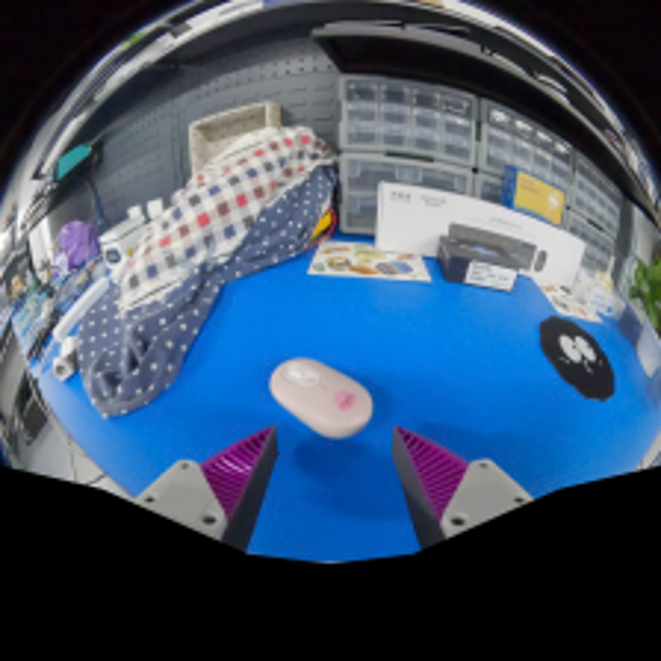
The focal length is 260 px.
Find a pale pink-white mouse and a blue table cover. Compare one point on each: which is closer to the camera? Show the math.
Pale pink-white mouse: pixel (320, 393), depth ≈ 21.7 cm
Blue table cover: pixel (444, 355), depth ≈ 28.6 cm
Depths: 21.7 < 28.6
Answer: pale pink-white mouse
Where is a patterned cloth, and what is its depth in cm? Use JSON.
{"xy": [193, 252], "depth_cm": 35.0}
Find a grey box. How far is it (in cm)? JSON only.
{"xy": [482, 249], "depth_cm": 41.2}
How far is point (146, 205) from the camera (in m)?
0.724
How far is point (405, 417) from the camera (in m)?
0.227
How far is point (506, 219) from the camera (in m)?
0.393
